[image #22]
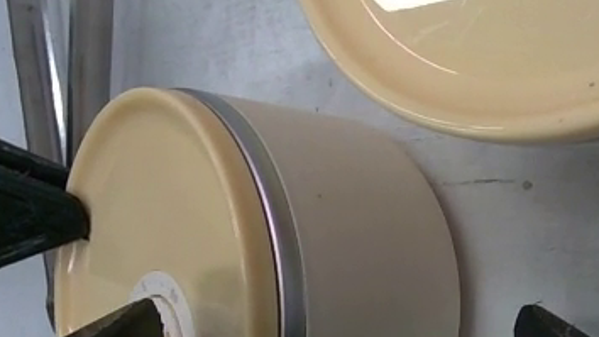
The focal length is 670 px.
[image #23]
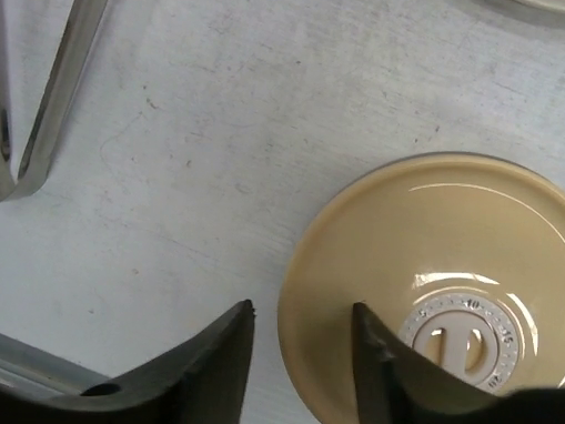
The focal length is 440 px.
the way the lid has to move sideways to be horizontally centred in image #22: right.
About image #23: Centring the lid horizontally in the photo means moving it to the left.
